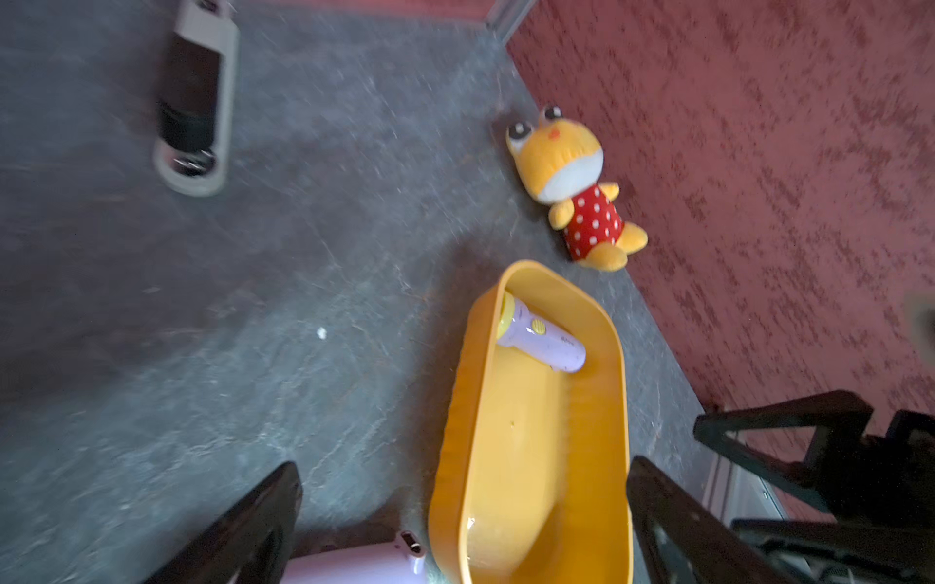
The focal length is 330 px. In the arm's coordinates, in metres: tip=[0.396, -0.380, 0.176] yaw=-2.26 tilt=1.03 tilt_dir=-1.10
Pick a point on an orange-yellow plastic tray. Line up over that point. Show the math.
Orange-yellow plastic tray: at (531, 509)
Going straight down, the gripper lands at: (329, 463)
Error right in the picture: about 0.179 m
Error up in the picture: about -0.038 m
Picture right, in the arm's axes = (cos(yaw), sin(yaw)) = (cos(-2.26), sin(-2.26)) = (-0.636, -0.772)
Picture up, in the arm's axes = (-sin(yaw), cos(yaw)) = (0.772, -0.636)
Move = error right * picture right + error up * picture up = 0.179 * (-0.636, -0.772) + (-0.038) * (0.772, -0.636) = (-0.143, -0.114) m
Goal = tip + move = (0.396, -0.380) + (-0.143, -0.114) = (0.253, -0.494) m
Length of the move = sqrt((-0.143)^2 + (-0.114)^2) = 0.183 m
Lined up to begin with (within 0.02 m)? 0.183 >= 0.02, so no
